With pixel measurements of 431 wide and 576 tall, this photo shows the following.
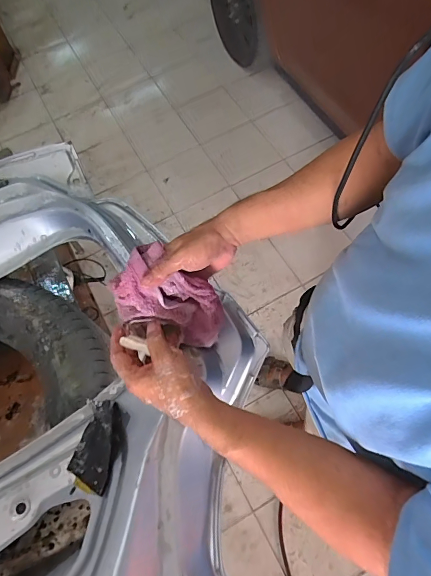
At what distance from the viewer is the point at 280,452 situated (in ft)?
1.289

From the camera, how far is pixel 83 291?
1.458 m

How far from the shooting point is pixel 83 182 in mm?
759

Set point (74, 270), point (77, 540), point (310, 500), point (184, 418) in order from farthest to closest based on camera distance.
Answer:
point (74, 270), point (77, 540), point (184, 418), point (310, 500)

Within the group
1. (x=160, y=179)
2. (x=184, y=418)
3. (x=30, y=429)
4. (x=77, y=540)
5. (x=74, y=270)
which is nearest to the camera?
(x=184, y=418)

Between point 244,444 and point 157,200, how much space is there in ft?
4.986

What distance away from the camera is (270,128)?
1.964m

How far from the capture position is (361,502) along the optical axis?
13.72 inches

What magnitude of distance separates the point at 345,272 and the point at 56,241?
548 millimetres

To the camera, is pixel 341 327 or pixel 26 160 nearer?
pixel 341 327

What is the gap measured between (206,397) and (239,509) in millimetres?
1005

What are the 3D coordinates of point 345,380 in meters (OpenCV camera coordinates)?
(0.119, 0.084, 0.351)

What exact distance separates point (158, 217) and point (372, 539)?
5.228 feet

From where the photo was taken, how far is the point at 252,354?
0.574m

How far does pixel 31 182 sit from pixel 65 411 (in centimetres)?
43.5

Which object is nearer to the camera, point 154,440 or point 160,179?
point 154,440

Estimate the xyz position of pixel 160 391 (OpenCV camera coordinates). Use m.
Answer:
(-0.064, 0.119, 0.444)

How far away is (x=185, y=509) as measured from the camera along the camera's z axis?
1.539ft

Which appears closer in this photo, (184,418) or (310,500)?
(310,500)

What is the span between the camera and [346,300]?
0.390 meters

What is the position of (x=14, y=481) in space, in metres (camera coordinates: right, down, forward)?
(-0.287, 0.275, 0.546)

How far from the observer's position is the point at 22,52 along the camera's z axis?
227.0 centimetres

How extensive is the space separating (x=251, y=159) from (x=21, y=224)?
55.06 inches
